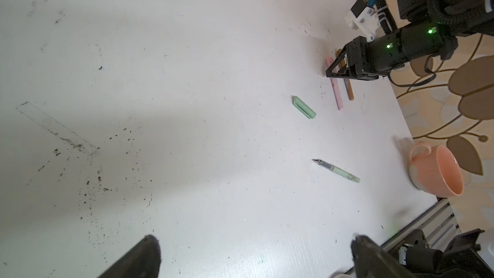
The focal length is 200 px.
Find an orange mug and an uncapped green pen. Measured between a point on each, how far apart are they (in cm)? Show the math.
Orange mug: pixel (436, 171), depth ≈ 46.4 cm
Uncapped green pen: pixel (336, 169), depth ≈ 40.3 cm
Offset across the image ≈ 26.1 cm
Depth offset = 46.4 − 40.3 = 6.1 cm
Total distance = √(offset across the image² + depth offset²) = √(26.1² + 6.1²) = 26.8 cm
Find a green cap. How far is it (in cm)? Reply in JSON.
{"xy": [304, 107], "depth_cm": 40.5}
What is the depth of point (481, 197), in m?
0.540
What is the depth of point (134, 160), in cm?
24.8
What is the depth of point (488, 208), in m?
0.530
